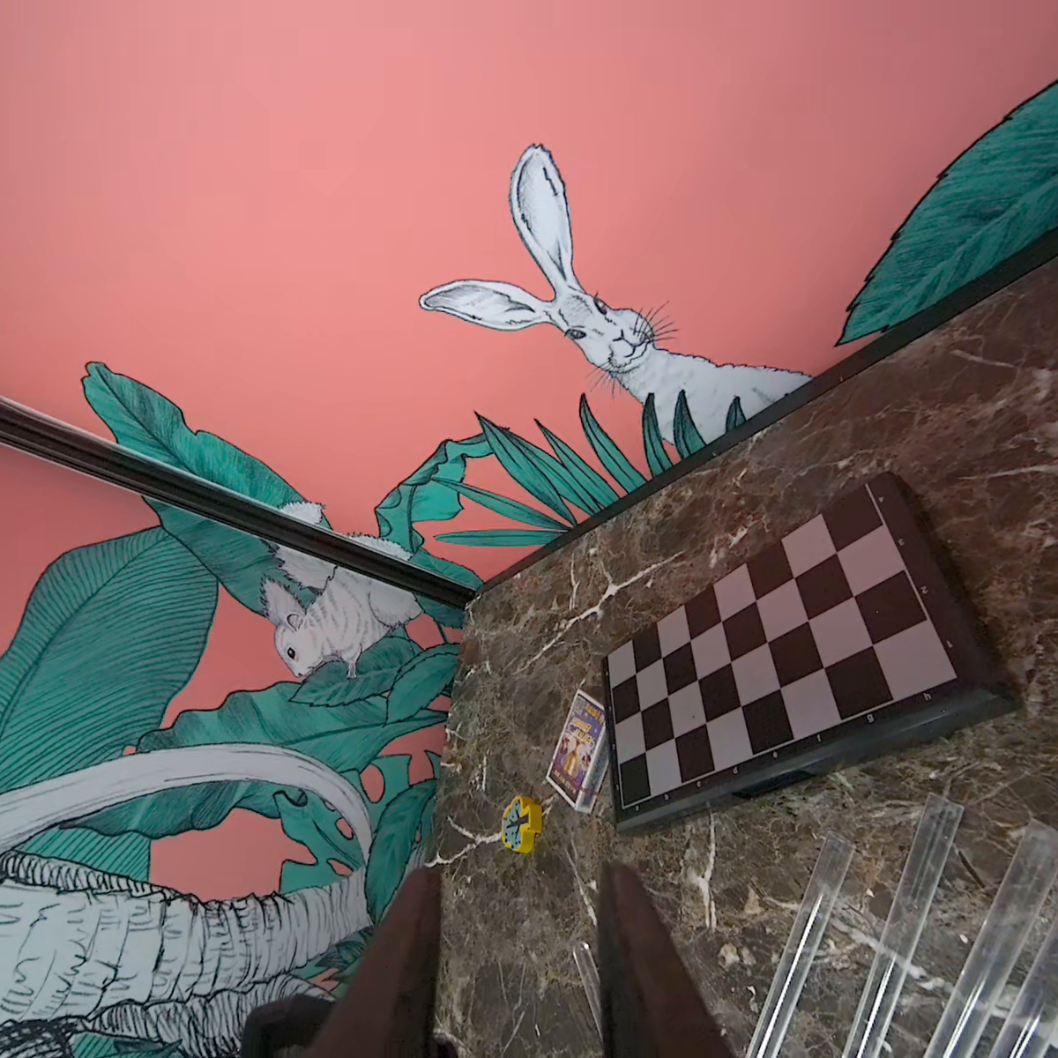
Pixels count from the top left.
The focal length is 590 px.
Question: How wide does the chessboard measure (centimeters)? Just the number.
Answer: 14

